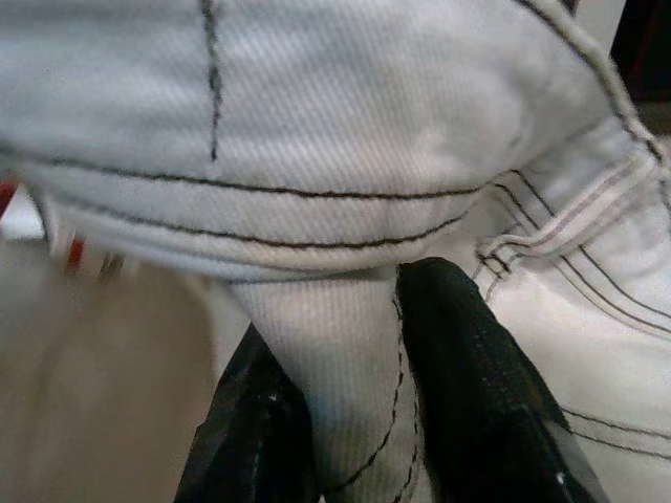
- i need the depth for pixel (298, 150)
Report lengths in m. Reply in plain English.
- The z-distance from the camera to pixel (298, 150) is 0.056 m.
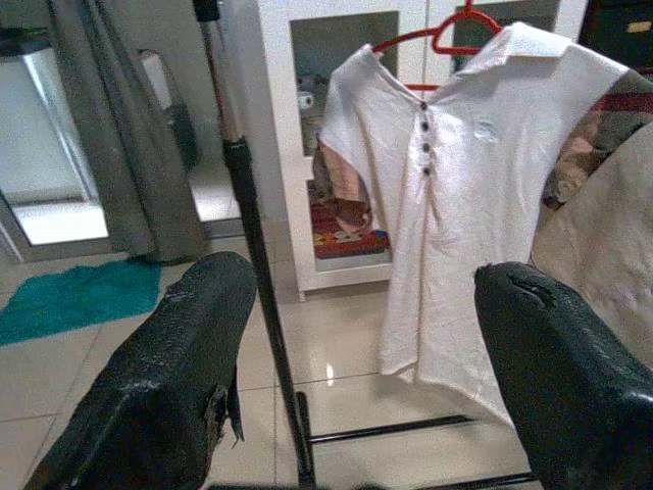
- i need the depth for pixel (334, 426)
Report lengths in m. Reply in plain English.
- The z-distance from the camera to pixel (334, 426) is 0.943 m.
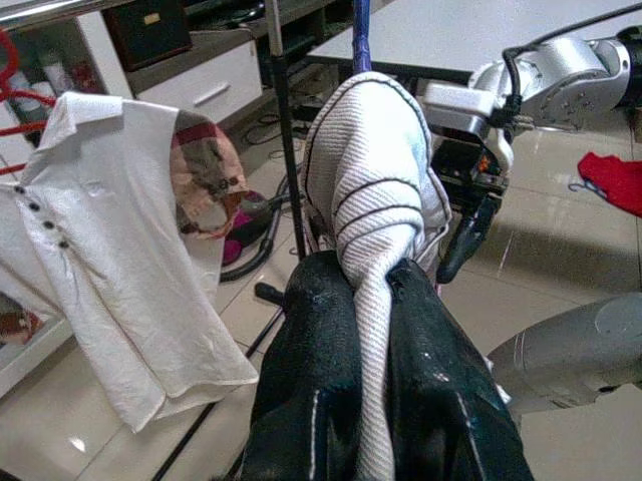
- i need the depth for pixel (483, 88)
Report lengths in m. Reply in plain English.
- The z-distance from the camera to pixel (483, 88) is 0.323 m.
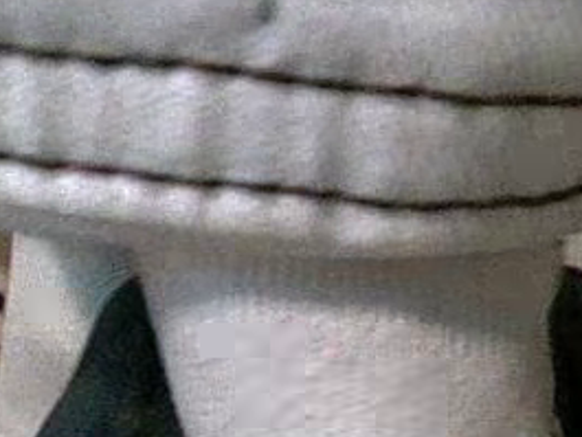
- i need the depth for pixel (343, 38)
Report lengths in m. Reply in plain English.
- The z-distance from the camera to pixel (343, 38) is 0.056 m.
